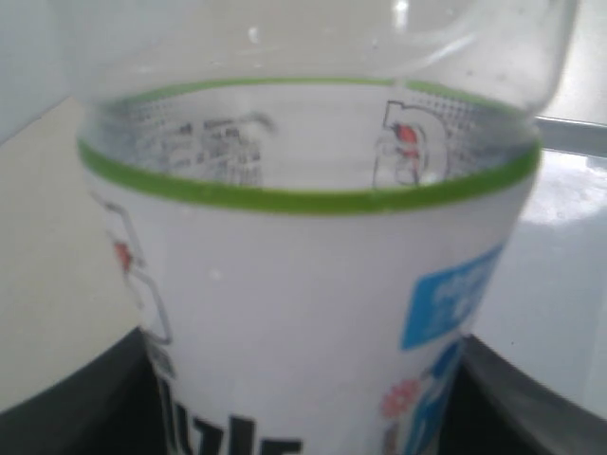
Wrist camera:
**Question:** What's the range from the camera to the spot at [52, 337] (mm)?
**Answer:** Close to 248 mm.

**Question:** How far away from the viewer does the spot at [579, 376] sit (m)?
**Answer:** About 0.177 m from the camera.

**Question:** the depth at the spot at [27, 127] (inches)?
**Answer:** It's roughly 17.3 in from the lens.

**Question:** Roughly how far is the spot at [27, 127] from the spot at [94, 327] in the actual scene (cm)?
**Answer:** approx 27.8 cm

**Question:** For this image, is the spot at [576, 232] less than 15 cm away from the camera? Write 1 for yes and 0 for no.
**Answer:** 0

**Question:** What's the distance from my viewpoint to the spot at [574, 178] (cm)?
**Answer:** The camera is 24.9 cm from the spot at [574, 178].

